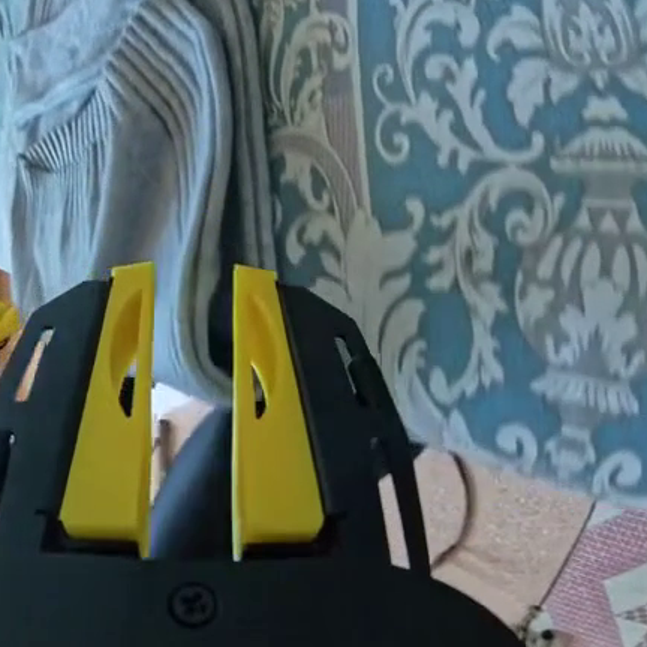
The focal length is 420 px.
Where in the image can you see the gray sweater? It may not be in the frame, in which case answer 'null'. 131,104
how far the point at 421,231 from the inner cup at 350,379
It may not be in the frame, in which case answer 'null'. null
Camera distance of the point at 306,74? 251 mm
